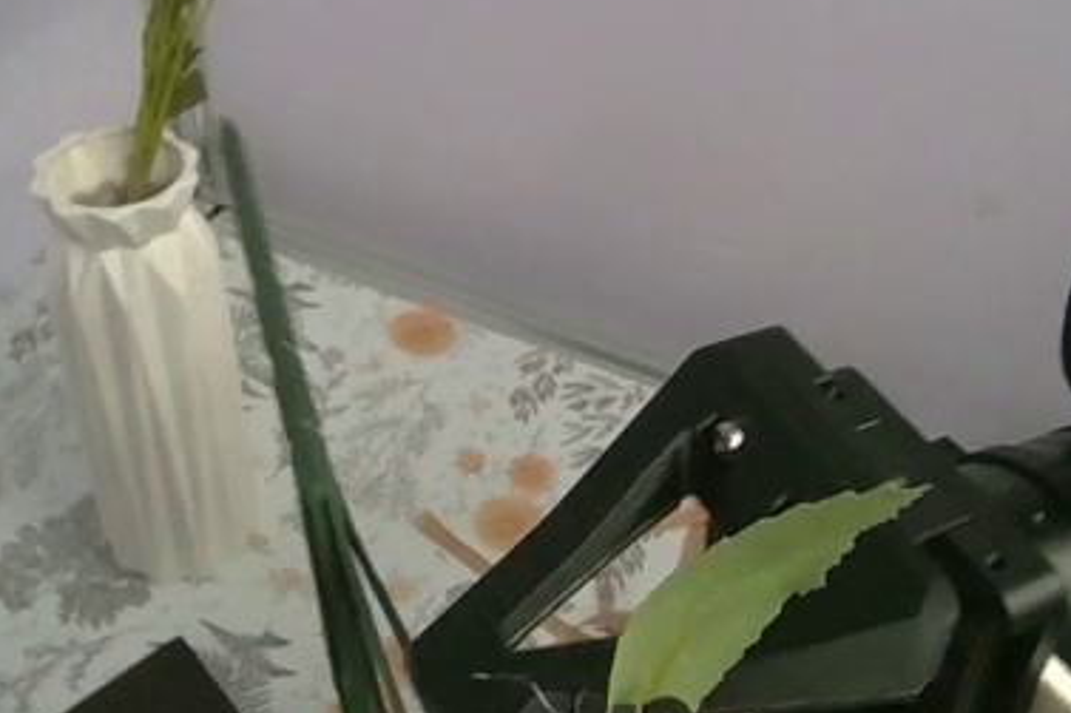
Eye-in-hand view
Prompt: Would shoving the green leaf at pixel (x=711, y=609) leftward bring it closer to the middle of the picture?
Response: yes

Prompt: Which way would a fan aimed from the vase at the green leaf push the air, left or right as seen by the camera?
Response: right

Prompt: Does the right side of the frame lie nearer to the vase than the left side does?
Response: no

